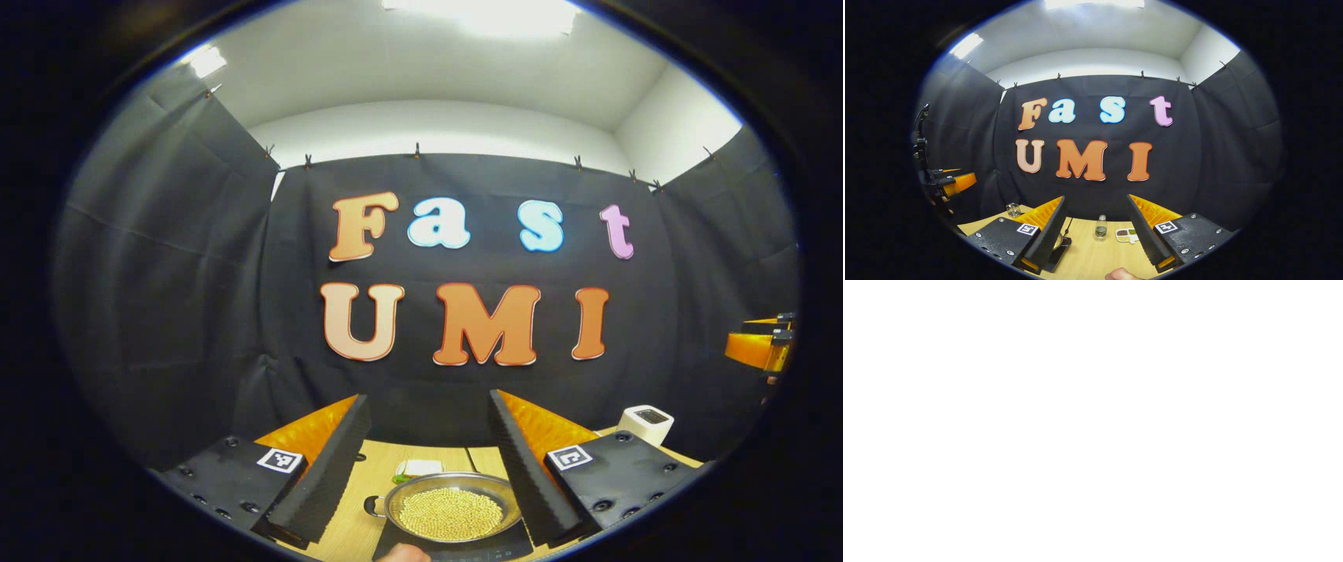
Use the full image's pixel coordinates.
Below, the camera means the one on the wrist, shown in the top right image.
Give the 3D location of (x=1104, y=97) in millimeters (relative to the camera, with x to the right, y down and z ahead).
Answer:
(65, -376, 856)

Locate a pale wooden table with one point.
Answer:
(1094, 256)

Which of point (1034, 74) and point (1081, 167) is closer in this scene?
point (1081, 167)

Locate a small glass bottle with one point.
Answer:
[1100,227]

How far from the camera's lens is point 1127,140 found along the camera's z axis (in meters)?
0.789

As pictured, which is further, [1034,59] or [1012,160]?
[1034,59]

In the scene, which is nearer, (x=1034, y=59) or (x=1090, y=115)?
(x=1090, y=115)

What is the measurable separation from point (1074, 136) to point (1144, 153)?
484 millimetres

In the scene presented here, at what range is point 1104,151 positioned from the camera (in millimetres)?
801

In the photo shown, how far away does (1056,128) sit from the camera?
0.874 metres

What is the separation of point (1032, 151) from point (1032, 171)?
0.181 m

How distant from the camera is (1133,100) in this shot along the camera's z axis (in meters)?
0.821

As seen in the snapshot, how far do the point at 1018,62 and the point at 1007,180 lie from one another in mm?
2086

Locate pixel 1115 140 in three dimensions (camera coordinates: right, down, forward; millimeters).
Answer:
(131, -19, 799)

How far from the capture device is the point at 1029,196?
850mm

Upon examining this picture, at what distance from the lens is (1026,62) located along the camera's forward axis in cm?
136.5

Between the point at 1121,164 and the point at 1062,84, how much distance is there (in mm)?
863

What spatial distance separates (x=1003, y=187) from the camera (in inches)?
34.27

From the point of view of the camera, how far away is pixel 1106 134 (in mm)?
812
